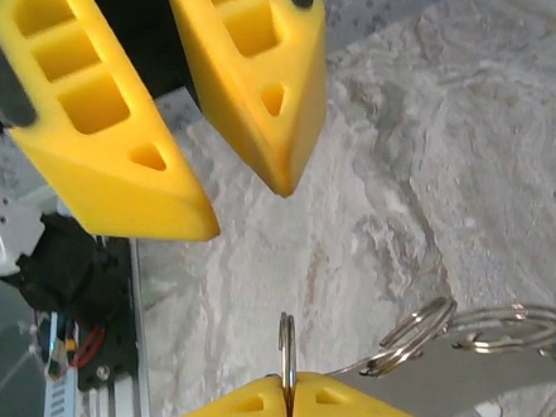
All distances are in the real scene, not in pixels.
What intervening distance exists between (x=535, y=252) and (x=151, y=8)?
1.343 ft

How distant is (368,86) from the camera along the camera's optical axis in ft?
2.136

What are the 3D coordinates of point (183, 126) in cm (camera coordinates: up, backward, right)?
(13.3, -80.6, -15.4)

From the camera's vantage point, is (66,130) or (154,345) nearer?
(66,130)

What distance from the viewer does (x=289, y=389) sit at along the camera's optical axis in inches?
3.31

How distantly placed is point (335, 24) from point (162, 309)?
493 mm

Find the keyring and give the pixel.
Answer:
(286,348)

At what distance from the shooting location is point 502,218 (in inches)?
18.46

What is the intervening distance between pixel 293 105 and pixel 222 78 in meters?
0.015

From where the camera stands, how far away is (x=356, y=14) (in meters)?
0.751

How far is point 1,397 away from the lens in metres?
0.572

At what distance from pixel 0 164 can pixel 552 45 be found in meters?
0.796

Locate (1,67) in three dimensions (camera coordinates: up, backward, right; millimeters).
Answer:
(27, -93, -52)

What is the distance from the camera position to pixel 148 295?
0.580m

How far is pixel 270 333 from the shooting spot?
48.9cm

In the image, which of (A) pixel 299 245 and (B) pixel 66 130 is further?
(A) pixel 299 245

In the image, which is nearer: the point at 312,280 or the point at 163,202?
the point at 163,202

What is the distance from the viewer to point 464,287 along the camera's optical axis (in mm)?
442
